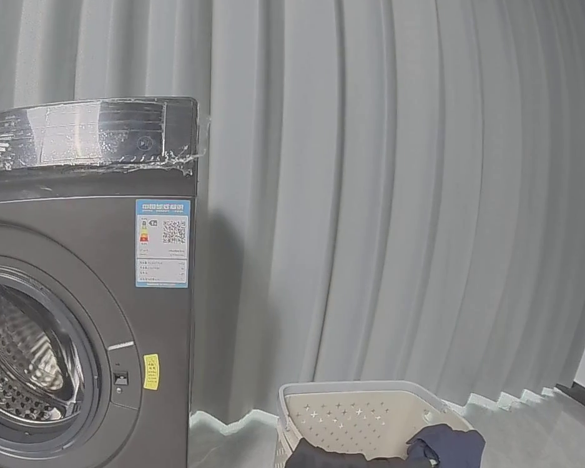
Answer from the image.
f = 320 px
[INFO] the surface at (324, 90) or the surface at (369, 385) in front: the surface at (369, 385)
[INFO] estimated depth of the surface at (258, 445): 88.9 centimeters
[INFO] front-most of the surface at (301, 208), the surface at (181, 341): the surface at (181, 341)
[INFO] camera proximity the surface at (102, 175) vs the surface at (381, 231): the surface at (102, 175)
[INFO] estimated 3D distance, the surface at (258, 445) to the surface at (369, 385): 44.9 centimeters
